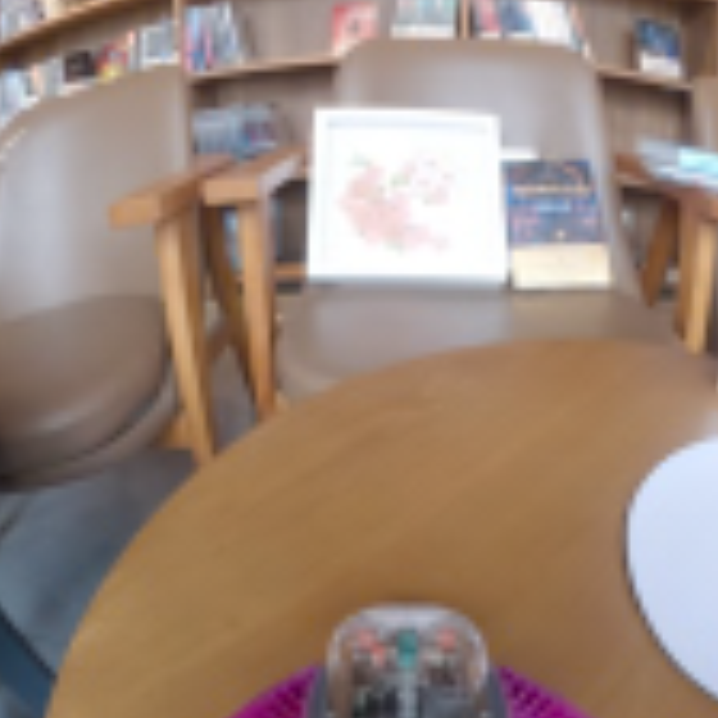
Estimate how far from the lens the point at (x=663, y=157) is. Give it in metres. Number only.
0.632
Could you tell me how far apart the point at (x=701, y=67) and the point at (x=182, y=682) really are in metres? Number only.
2.242
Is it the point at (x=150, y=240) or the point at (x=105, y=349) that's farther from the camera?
point at (x=150, y=240)
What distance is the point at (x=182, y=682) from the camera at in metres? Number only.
0.200
